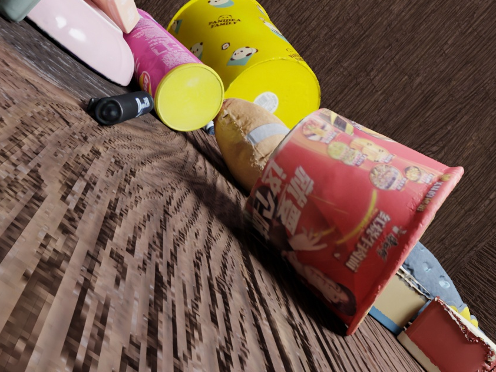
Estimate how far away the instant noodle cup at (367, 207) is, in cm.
38.7
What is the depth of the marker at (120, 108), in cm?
38.8
